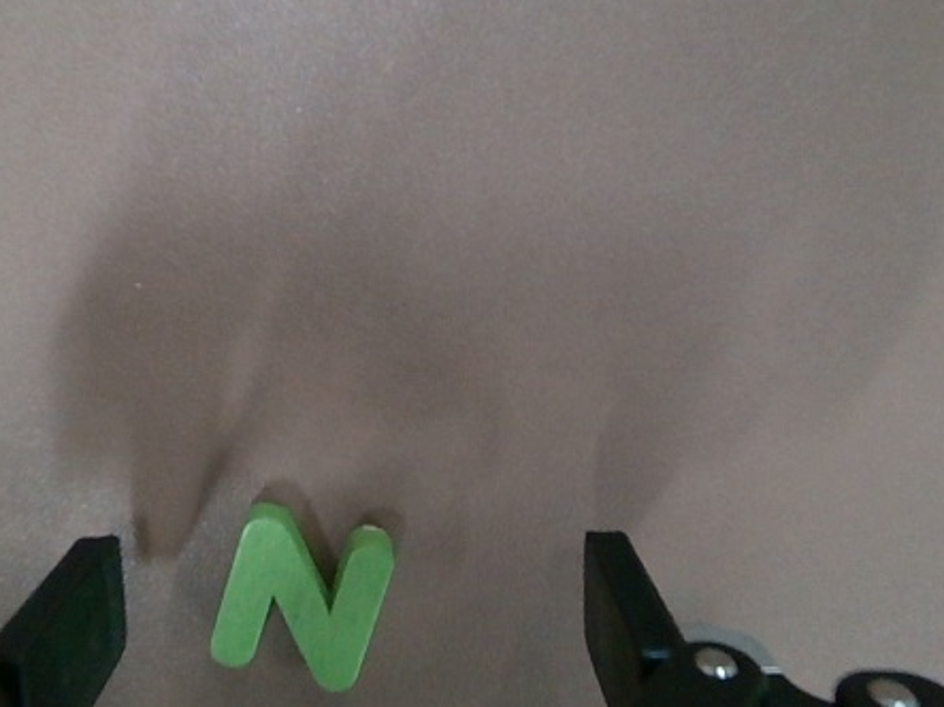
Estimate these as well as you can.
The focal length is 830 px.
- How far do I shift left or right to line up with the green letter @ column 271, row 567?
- Left 15 millimetres.
